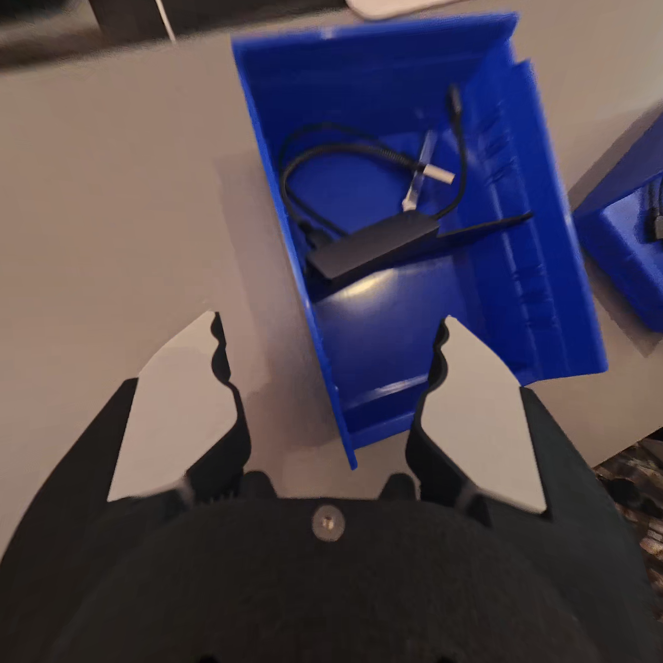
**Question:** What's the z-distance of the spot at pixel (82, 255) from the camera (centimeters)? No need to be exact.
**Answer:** 24 centimeters.

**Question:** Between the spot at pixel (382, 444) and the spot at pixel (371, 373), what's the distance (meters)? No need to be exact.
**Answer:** 0.08 meters.

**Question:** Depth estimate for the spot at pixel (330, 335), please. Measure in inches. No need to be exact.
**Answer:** 11 inches.

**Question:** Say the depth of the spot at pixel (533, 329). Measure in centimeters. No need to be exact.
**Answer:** 26 centimeters.

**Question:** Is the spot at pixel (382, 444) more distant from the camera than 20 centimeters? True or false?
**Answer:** True.

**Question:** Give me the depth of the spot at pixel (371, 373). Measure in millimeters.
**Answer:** 288 millimeters.

